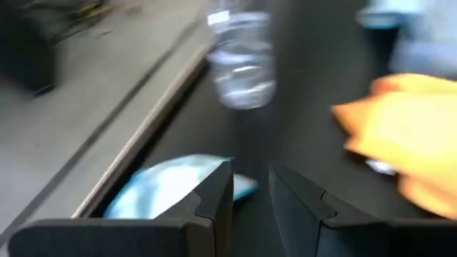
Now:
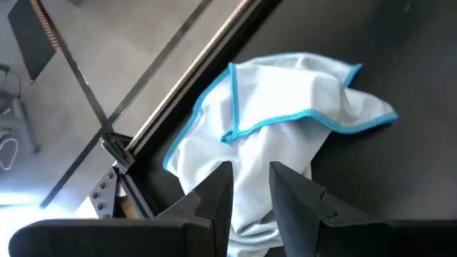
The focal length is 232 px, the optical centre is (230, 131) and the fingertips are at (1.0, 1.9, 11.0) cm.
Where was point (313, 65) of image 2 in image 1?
[200, 162]
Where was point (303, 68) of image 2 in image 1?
[196, 164]
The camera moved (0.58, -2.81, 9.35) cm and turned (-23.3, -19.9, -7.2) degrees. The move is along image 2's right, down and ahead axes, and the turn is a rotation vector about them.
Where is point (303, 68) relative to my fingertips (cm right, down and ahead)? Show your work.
Same point in image 1: (196, 164)
Lens distortion: small, but the shift is too small to rely on once the turn is undone
Estimated depth ≈ 24.9 cm
Right of the camera = (x − centre x) × depth ÷ focal length = (303 − 230) × 24.9 ÷ 232 = 7.8 cm
Down from the camera = (y − centre y) × depth ÷ focal length = (68 − 131) × 24.9 ÷ 232 = -6.8 cm
Offset = (right, down, depth) − fingertips = (7.8, -6.8, 24.9) − (1.0, 1.9, 11.0) = (6.8, -8.7, 13.9) cm
Between the fingers? no
